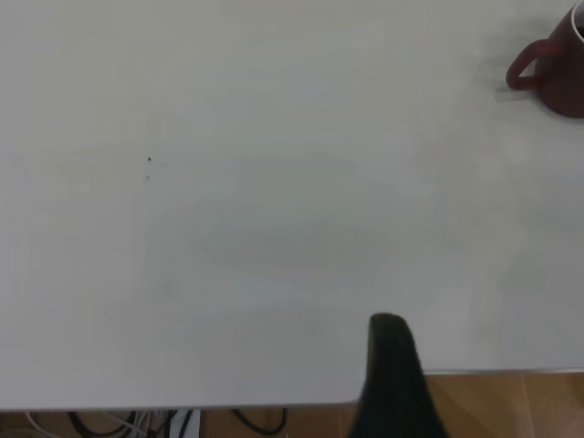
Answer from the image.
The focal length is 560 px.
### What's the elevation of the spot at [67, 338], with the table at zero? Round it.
~0 inches

